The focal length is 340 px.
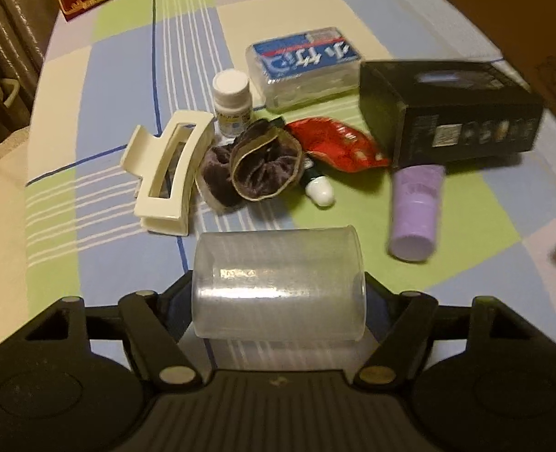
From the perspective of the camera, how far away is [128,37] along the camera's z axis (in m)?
0.302

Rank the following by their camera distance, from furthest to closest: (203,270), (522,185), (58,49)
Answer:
(58,49)
(522,185)
(203,270)

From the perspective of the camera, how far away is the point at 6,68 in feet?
3.291

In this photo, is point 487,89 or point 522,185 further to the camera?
point 522,185

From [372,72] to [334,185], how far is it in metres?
0.083

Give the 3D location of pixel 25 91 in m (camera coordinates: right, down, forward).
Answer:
(-1.127, -0.564, 1.124)

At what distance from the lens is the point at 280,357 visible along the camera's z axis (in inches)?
7.01

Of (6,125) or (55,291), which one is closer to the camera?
(55,291)

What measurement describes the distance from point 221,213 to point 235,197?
20 millimetres

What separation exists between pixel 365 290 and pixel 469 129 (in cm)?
13.8

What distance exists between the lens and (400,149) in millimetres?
194

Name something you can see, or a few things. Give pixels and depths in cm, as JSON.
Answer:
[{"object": "black box", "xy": [449, 116], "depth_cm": 18.0}]

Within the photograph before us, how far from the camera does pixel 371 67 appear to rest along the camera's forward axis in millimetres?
212

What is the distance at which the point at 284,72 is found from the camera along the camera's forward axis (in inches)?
9.04

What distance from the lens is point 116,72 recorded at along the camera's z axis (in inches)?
10.97

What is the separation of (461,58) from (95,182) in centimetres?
35.9

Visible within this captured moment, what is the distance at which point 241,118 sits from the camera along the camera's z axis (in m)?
0.229

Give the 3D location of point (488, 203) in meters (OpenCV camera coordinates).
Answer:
(0.154, -0.013, 0.215)
